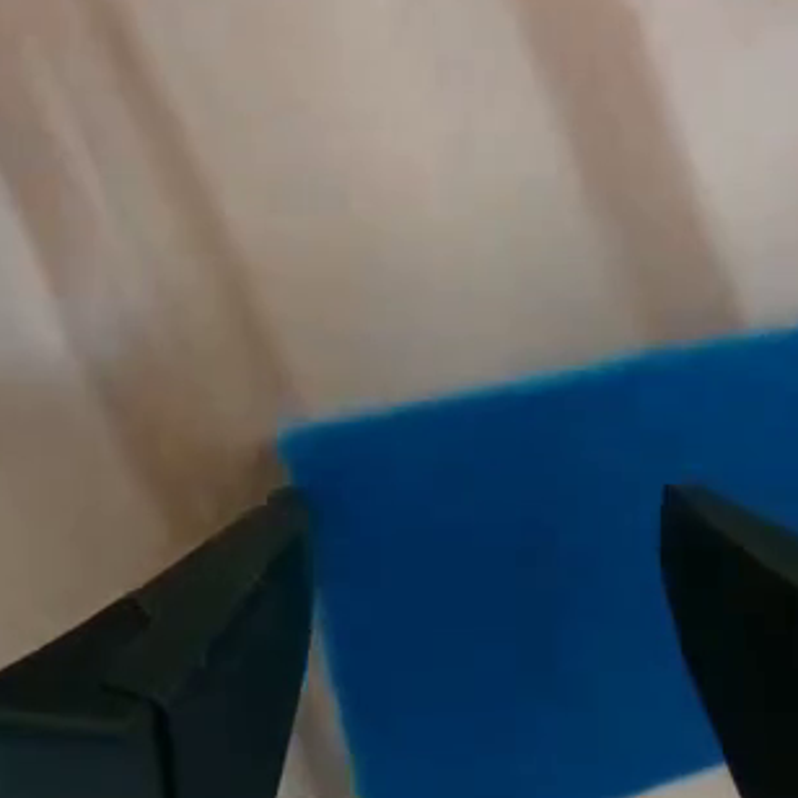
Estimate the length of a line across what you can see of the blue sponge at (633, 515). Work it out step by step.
True span ≈ 6.6 cm
Edges: (603, 369), (688, 770)
Span in the image = √((688 − 603)² + (770 − 369)²) = 410 px
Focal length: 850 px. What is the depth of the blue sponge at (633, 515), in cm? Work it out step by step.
Depth = focal length × true span / span in the image = 850 × 6.6 / 410 = 13.7 cm
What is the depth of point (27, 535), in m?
0.121
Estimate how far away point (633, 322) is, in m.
0.142
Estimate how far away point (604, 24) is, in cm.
13.9
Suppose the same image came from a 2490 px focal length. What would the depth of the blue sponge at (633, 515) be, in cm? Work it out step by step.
Depth = focal length × true span / span in the image = 2490 × 6.6 / 410 = 40.1 cm
